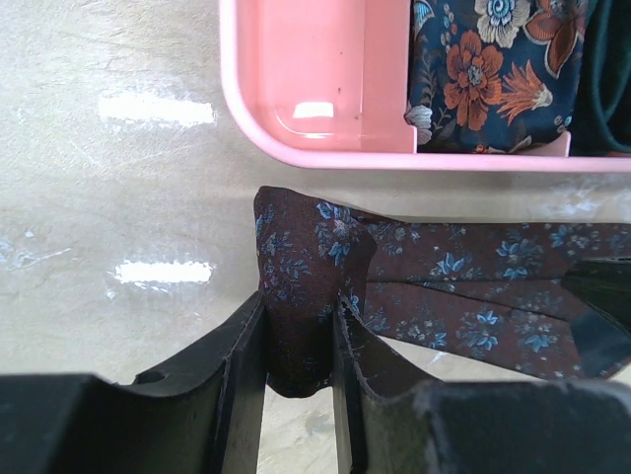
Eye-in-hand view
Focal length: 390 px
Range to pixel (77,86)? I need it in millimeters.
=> approximately 183 mm
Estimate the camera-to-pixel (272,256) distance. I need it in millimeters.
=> approximately 121 mm
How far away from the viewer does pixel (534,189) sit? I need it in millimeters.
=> approximately 227 mm
